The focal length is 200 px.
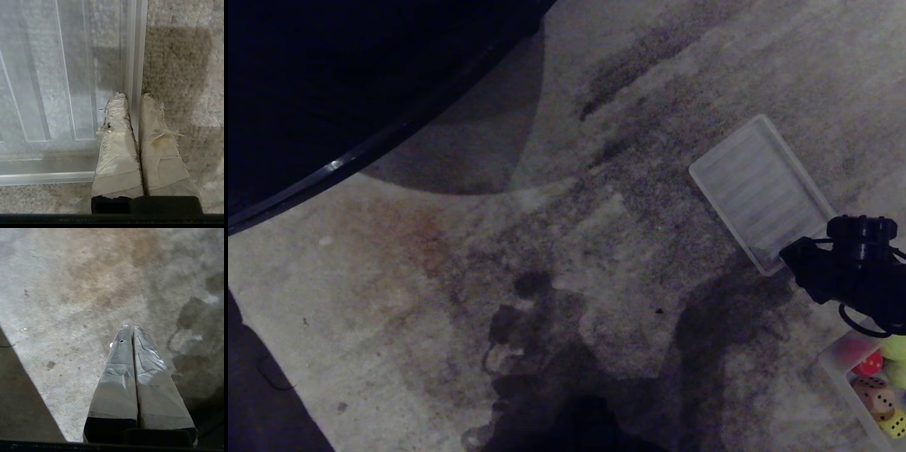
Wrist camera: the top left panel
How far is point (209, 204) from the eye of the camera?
18.3 cm

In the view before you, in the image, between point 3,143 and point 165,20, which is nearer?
point 165,20

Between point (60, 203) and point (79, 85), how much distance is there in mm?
108

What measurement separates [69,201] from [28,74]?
11.1 cm

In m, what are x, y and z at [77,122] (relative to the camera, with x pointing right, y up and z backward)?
(-0.025, -0.007, -0.142)

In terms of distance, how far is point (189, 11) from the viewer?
96 millimetres

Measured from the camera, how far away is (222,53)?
0.107 m

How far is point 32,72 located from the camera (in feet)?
0.400

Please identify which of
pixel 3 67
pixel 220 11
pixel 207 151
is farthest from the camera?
pixel 207 151

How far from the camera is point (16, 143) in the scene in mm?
149

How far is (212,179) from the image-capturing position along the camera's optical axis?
16.4cm

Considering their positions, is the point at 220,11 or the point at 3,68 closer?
the point at 220,11

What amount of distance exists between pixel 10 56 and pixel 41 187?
0.103 m

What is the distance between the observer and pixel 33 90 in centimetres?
12.8

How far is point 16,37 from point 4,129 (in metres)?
0.067

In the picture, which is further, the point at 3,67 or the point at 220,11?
the point at 3,67

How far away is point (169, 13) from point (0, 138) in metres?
0.138

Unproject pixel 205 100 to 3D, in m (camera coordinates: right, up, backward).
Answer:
(0.058, 0.007, -0.122)

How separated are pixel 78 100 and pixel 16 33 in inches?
2.03

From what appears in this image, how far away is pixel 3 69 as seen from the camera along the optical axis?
120 millimetres

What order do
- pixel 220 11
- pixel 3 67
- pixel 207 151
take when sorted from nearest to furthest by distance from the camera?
1. pixel 220 11
2. pixel 3 67
3. pixel 207 151

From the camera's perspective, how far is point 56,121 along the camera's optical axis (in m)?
0.140

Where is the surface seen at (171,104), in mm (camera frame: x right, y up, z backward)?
(37, 4, -123)
